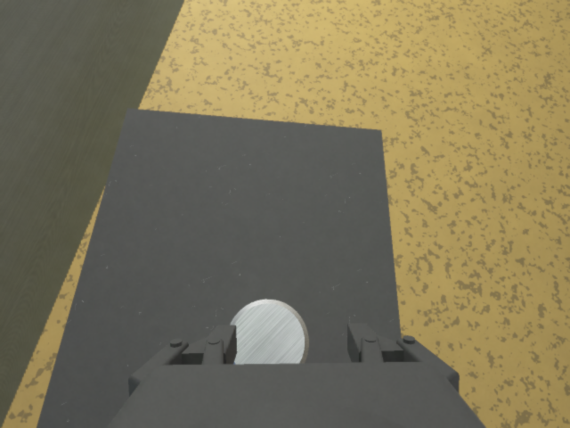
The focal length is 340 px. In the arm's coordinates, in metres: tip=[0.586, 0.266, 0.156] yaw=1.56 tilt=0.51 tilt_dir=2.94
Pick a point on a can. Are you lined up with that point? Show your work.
Can: at (270, 333)
Where the gripper would land: (276, 349)
Gap right in the image ~ -0.005 m
Gap up in the image ~ 0.011 m
Image right, in the arm's axes = (cos(yaw), sin(yaw)) = (cos(1.56), sin(1.56)) = (0.011, 1.000)
Image up, in the arm's axes = (-sin(yaw), cos(yaw)) = (-1.000, 0.011)
Move = gap right * image right + gap up * image up = -0.005 * (0.011, 1.000) + 0.011 * (-1.000, 0.011) = (-0.011, -0.005) m
Goal = tip + move = (0.586, 0.266) + (-0.011, -0.005) = (0.575, 0.261) m
Distance to move = sqrt((-0.011)**2 + (-0.005)**2) = 0.012 m
Lined up (within 0.02 m)? 0.012 < 0.02, so yes
